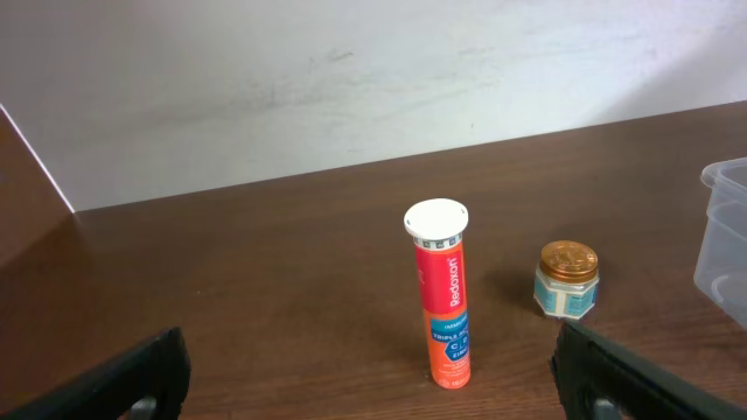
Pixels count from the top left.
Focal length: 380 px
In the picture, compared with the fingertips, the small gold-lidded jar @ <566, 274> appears higher.
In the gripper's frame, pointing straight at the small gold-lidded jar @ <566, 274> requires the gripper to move down.
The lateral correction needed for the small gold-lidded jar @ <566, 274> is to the right.
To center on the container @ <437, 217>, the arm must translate right.
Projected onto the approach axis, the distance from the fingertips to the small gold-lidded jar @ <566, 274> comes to 15.3 centimetres.
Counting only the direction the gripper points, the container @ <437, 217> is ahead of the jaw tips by 10.7 centimetres.
